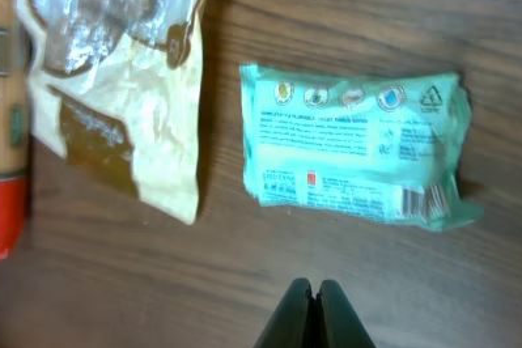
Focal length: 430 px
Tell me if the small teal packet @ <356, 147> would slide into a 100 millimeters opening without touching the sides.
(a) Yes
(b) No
a
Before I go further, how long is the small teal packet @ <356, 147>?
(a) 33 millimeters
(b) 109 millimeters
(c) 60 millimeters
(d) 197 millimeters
b
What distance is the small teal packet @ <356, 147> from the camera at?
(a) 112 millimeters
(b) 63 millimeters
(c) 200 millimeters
c
